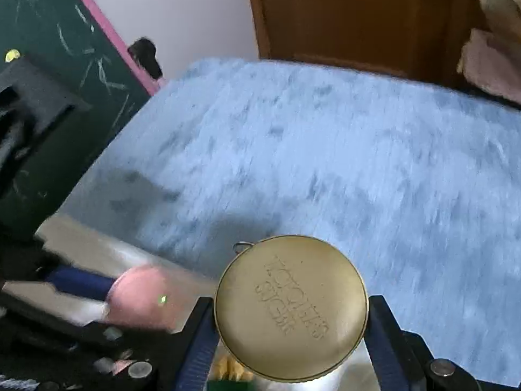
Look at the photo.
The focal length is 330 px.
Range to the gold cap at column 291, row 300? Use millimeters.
Somewhere near 109 millimeters.
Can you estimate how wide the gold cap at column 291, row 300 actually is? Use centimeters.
Approximately 5.1 centimeters.
